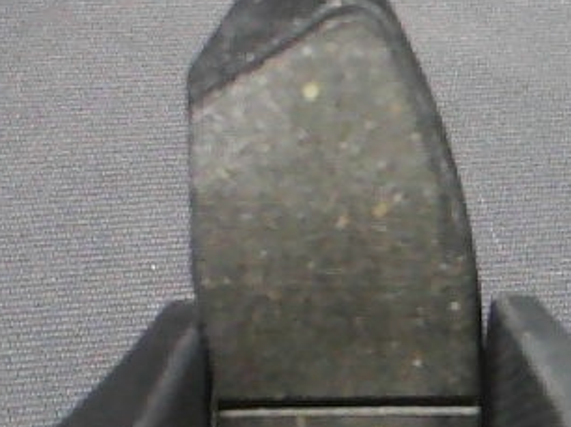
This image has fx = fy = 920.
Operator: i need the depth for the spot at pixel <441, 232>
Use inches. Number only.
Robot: 4.3
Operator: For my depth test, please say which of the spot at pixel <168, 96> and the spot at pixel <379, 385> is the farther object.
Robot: spot at pixel <168, 96>
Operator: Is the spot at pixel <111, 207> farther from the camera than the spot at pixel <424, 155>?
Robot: Yes.
